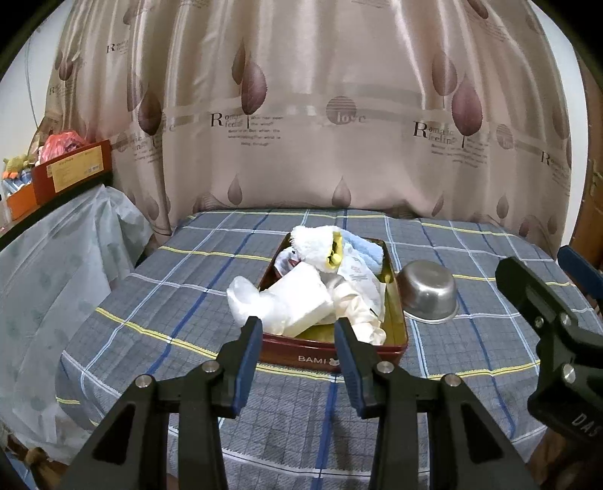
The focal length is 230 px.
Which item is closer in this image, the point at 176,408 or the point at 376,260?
the point at 176,408

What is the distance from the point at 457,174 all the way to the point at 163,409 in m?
0.680

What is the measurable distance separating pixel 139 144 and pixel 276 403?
685mm

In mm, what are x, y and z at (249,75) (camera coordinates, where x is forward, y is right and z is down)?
(419, -117, -447)

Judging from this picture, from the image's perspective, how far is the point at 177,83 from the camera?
0.405 meters

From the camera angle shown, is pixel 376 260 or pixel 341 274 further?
pixel 376 260

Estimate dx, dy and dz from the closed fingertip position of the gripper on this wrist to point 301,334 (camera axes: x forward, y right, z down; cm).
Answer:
(14.1, 0.5, 5.6)

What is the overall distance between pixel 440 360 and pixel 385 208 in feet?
1.457

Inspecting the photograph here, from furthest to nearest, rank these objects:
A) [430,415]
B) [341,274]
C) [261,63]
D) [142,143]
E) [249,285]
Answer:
1. [142,143]
2. [261,63]
3. [341,274]
4. [249,285]
5. [430,415]

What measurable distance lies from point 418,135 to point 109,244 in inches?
40.44

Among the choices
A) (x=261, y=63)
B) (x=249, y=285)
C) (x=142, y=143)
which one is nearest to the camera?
(x=249, y=285)

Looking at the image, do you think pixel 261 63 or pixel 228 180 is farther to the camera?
pixel 228 180

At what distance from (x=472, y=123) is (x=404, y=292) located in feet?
1.498

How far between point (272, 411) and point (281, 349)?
6.6cm

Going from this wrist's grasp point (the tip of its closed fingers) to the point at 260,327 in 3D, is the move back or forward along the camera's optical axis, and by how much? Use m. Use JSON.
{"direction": "back", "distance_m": 0.019}

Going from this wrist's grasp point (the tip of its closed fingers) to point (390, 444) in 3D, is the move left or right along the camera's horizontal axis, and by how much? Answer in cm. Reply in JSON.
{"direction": "right", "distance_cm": 2.4}

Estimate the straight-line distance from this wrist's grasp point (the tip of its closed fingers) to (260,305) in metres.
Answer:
0.095

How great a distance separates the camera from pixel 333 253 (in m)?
0.282

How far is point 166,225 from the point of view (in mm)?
623

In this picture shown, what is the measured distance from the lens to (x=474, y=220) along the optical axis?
0.541 m

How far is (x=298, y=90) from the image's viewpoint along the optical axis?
1.468 feet

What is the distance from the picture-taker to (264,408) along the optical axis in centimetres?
19.1

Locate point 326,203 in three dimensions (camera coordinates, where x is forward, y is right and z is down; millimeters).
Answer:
(599, 76, -150)

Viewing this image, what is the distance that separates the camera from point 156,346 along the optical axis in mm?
246

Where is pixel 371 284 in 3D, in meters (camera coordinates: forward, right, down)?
(0.294, 0.097, 0.032)

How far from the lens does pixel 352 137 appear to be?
50.5 cm

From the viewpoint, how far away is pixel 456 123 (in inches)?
14.87
